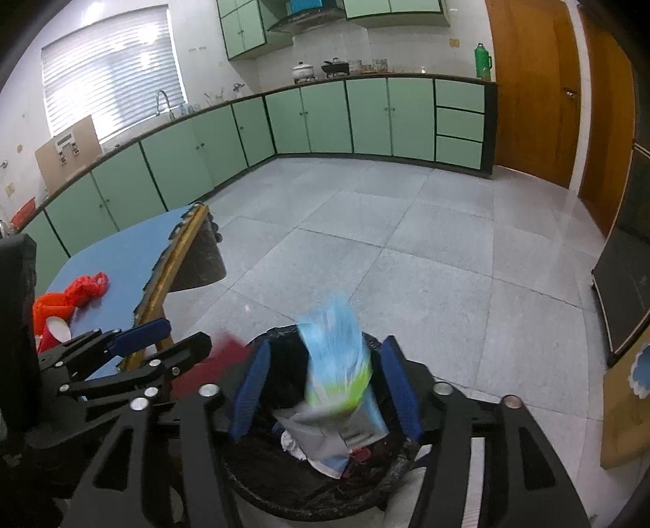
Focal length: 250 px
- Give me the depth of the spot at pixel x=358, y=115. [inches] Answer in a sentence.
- From the viewpoint of this photo, the spot at pixel x=358, y=115 is 67.4 inches away.
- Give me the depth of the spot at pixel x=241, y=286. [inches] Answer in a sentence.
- From the viewpoint of this photo, the spot at pixel x=241, y=286 is 39.5 inches away.
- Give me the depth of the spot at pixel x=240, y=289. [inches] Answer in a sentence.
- From the viewpoint of this photo, the spot at pixel x=240, y=289 is 39.0 inches away.
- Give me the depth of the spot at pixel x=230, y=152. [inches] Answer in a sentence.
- From the viewpoint of this photo, the spot at pixel x=230, y=152 is 76.2 inches away.
